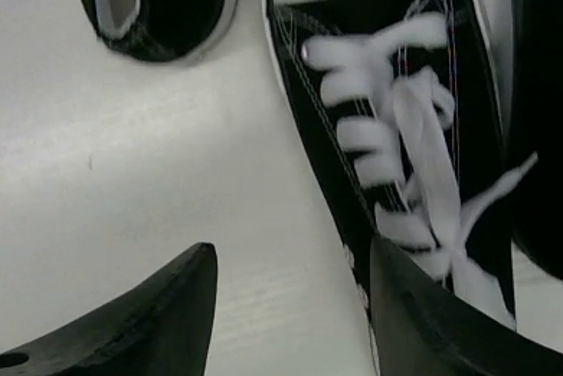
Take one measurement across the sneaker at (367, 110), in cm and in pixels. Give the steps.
True size ~ 8.0 cm
Edge pixels: (300, 132), (492, 70)
Size in pixels = sqrt((492 - 300)**2 + (132 - 70)**2) = 202 px
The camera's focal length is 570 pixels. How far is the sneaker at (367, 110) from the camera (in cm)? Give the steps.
Depth = focal length * true size / size in pixels = 570 * 8.0 / 202 = 22.6 cm
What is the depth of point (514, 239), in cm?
24.7
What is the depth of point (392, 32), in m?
0.202
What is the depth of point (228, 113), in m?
0.262
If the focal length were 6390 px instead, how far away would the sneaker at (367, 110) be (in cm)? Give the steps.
Depth = focal length * true size / size in pixels = 6390 * 8.0 / 202 = 253.1 cm
